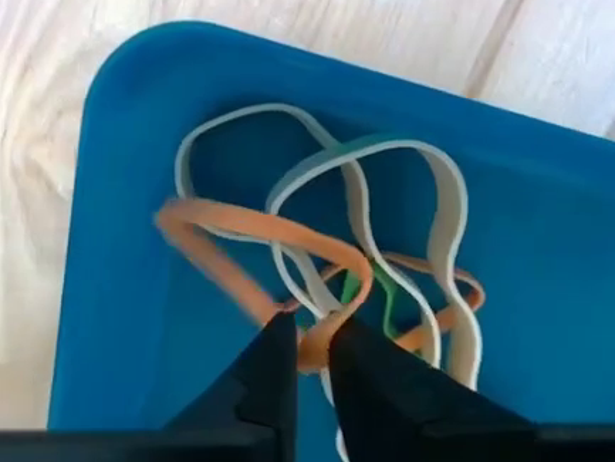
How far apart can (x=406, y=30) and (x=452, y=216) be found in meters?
0.057

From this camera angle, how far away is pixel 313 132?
0.142 meters

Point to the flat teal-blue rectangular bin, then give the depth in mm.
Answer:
(602, 255), 161 mm

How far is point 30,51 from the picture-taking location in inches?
5.11

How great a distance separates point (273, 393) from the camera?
0.217ft

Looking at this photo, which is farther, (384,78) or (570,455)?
(384,78)

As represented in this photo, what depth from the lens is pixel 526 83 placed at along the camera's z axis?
0.143m

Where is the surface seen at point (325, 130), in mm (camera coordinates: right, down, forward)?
(5, -31, 142)

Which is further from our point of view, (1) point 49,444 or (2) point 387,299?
(2) point 387,299

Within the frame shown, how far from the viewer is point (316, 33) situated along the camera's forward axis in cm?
13.5

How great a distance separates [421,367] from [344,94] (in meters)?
0.088

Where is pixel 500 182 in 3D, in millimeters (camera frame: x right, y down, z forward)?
(61, -15, 152)

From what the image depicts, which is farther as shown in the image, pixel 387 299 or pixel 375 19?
pixel 387 299

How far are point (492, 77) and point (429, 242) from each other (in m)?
0.053

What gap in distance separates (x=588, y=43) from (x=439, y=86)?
43 mm

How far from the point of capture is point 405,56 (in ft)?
0.455

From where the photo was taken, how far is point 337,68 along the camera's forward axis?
13.4 cm

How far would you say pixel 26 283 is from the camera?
0.150 m
